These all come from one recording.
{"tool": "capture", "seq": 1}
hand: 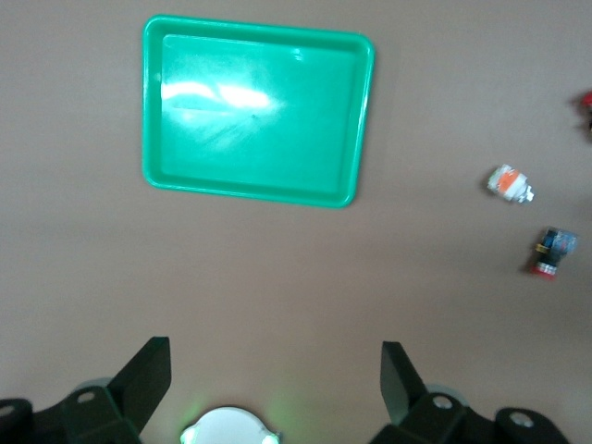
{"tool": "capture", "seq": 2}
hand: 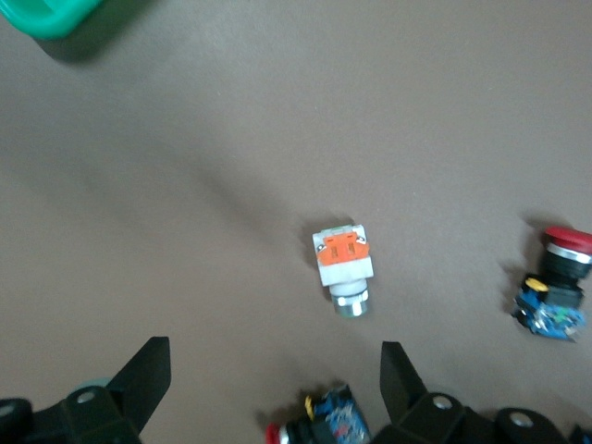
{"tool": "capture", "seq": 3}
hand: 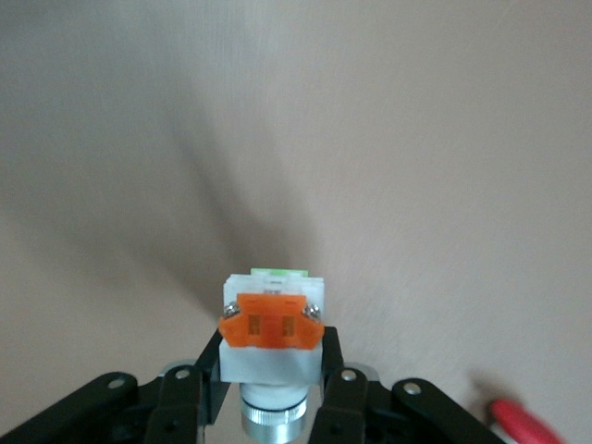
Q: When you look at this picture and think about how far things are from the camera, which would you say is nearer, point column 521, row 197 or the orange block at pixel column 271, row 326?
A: The orange block at pixel column 271, row 326.
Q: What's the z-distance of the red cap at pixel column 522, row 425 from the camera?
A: About 18.3 cm.
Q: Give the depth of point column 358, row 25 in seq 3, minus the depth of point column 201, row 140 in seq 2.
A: -9.0 cm.
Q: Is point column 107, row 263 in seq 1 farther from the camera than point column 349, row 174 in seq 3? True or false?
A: True.
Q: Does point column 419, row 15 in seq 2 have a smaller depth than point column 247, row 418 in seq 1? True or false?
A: True.
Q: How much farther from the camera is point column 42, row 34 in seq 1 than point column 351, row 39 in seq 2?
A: 29.3 cm.
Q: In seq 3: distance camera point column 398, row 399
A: About 10.6 cm.
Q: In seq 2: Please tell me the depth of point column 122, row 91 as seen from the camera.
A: About 25.9 cm.
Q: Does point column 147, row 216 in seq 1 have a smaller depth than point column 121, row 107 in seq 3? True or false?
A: False.
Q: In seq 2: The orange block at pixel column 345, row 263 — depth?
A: About 24.7 cm.
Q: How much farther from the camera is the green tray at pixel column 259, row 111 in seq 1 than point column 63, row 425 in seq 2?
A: 46.1 cm.
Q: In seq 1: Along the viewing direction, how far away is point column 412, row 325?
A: About 63.7 cm.
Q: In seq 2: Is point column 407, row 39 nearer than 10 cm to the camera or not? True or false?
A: False.
